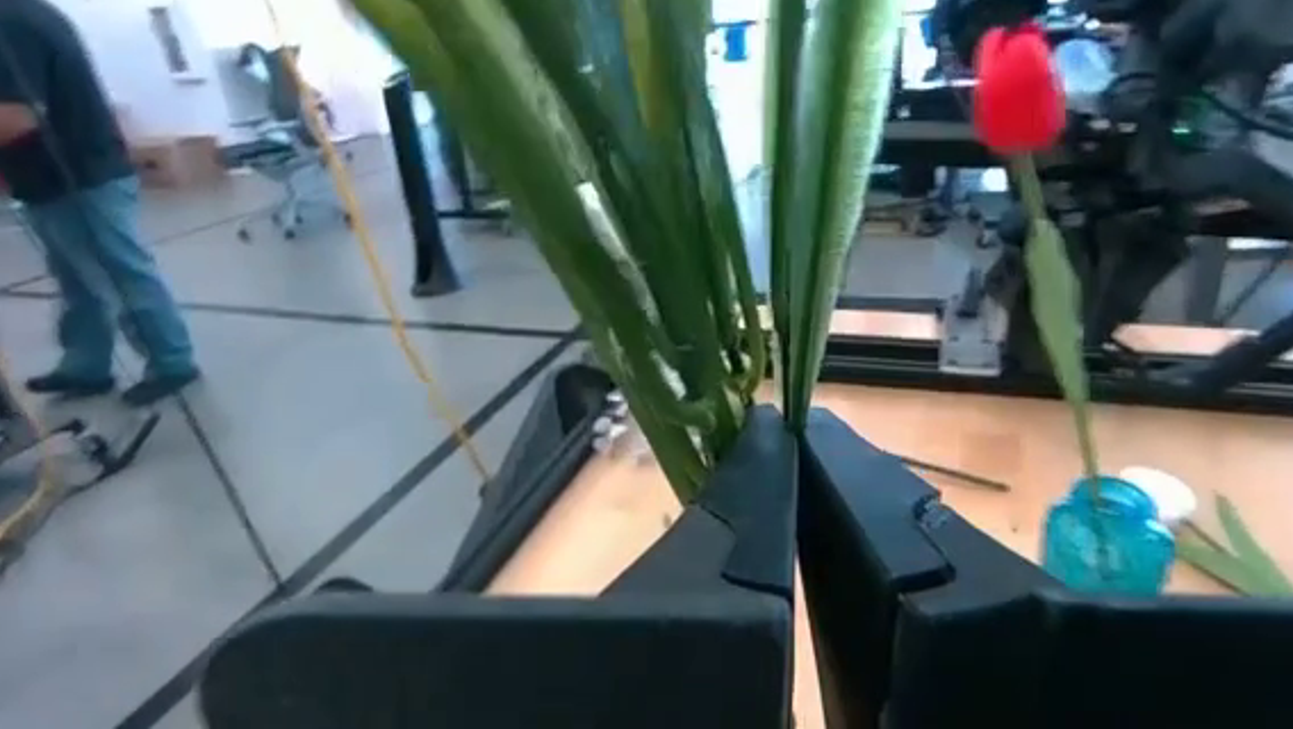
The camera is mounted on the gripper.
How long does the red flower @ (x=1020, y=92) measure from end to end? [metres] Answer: 0.045 metres
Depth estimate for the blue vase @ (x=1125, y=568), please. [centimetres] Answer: 32.7 centimetres
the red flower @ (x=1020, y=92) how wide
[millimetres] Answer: 32 millimetres
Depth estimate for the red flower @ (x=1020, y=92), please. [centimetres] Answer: 27.6 centimetres
